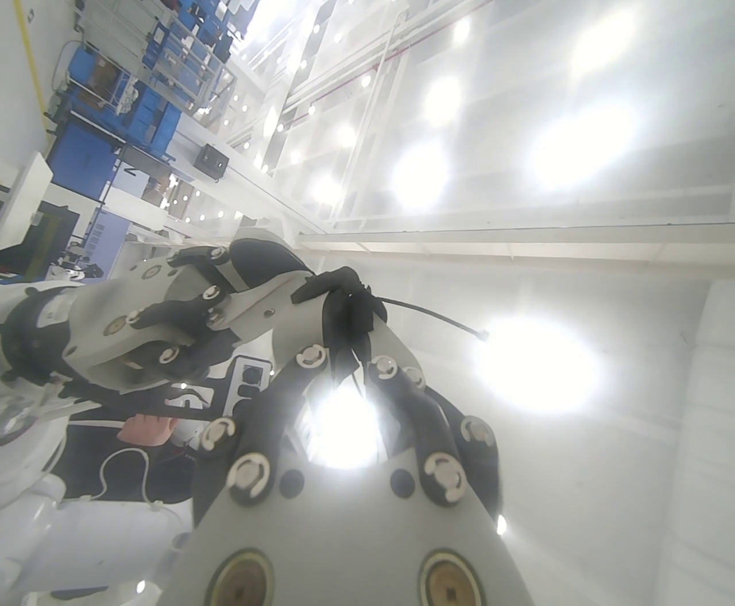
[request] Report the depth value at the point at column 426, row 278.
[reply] 646 cm
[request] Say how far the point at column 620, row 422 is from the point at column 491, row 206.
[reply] 446 cm
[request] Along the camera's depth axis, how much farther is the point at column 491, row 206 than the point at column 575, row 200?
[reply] 90 cm
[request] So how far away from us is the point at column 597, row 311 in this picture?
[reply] 445 cm
